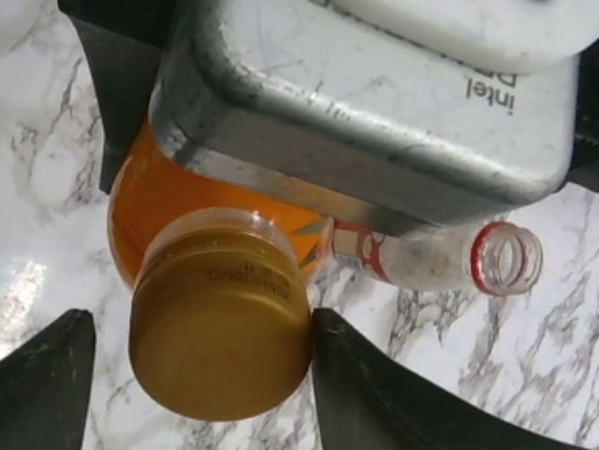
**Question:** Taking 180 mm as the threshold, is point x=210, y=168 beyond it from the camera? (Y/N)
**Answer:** N

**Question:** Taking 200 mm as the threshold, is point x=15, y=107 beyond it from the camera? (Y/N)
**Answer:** Y

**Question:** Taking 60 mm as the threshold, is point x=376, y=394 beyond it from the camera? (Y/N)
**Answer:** Y

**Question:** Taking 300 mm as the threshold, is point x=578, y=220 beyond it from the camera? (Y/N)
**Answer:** Y

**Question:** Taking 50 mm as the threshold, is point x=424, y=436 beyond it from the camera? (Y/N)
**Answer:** Y

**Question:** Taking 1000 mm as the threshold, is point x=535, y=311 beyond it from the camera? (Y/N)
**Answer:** N

